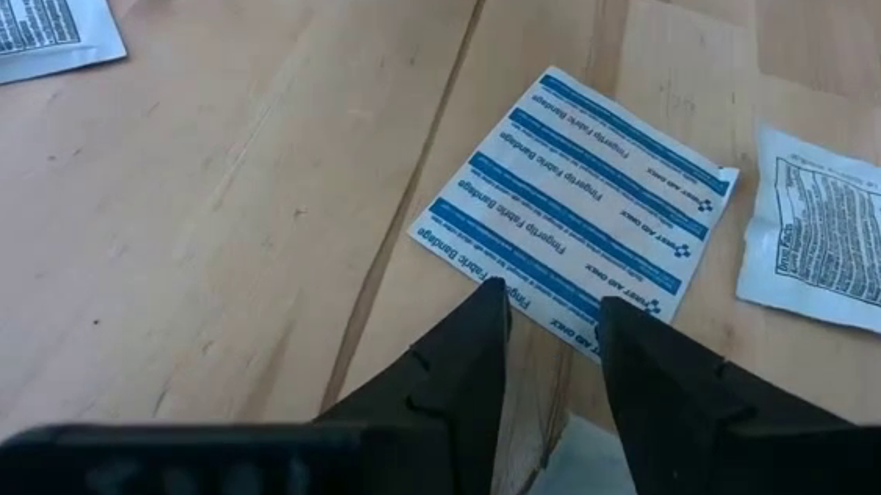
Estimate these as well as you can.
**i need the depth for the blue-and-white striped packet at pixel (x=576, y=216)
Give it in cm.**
approximately 13.8 cm

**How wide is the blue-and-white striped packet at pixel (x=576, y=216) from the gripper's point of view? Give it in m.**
approximately 0.068 m

